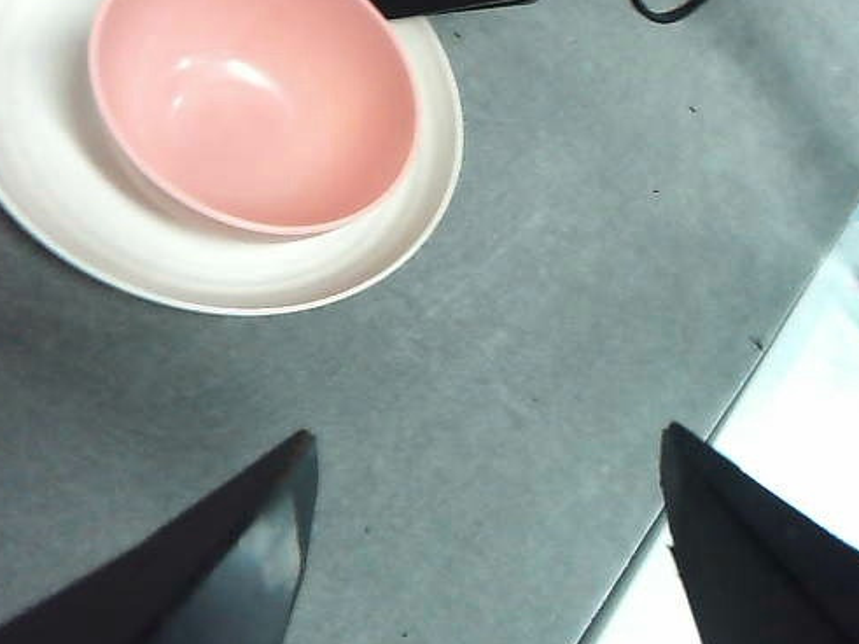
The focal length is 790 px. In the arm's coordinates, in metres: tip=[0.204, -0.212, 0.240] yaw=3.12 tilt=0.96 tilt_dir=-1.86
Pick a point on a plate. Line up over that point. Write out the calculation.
Plate: pixel (25, 137)
Going straight down, the gripper lands at: (289, 627)
Offset right in the image ≈ -0.132 m
Offset up in the image ≈ 0.170 m
Image right, in the arm's axes = (cos(yaw), sin(yaw)) = (cos(3.12), sin(3.12)) = (-1.000, 0.022)
Image up, in the arm's axes = (-sin(yaw), cos(yaw)) = (-0.022, -1.000)
Move = offset right × image right + offset up × image up = -0.132 × (-1.000, 0.022) + 0.170 × (-0.022, -1.000) = (0.128, -0.173) m
Goal = tip + move = (0.204, -0.212) + (0.128, -0.173) = (0.332, -0.385) m
Length of the move = √(0.128² + (-0.173)²) = 0.215 m
Lined up before moving (within 0.02 m)? 0.215 ≥ 0.02, so no
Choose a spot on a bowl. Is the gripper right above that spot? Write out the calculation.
Bowl: pixel (254, 84)
Going straight down, the gripper lands at: (289, 627)
Offset right in the image ≈ -0.051 m
Offset up in the image ≈ 0.229 m
Image right, in the arm's axes = (cos(yaw), sin(yaw)) = (cos(3.12), sin(3.12)) = (-1.000, 0.022)
Image up, in the arm's axes = (-sin(yaw), cos(yaw)) = (-0.022, -1.000)
Move = offset right × image right + offset up × image up = -0.051 × (-1.000, 0.022) + 0.229 × (-0.022, -1.000) = (0.046, -0.230) m
Goal = tip + move = (0.204, -0.212) + (0.046, -0.230) = (0.250, -0.442) m
Length of the move = √(0.046² + (-0.230)²) = 0.235 m
Lined up (within 0.02 m)? 0.235 ≥ 0.02, so no
